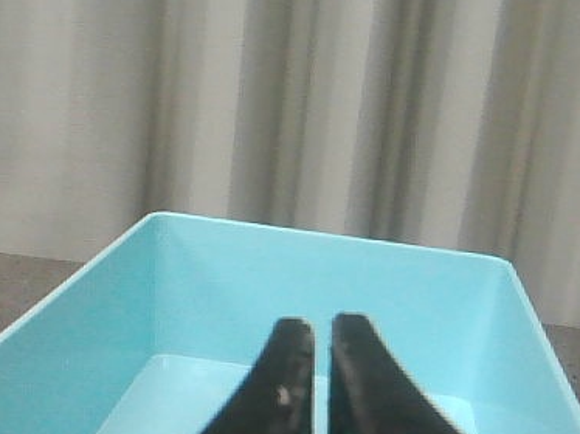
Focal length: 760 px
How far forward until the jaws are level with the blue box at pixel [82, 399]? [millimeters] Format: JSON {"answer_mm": 235}
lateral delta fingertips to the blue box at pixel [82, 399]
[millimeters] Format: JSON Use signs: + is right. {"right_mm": -118}
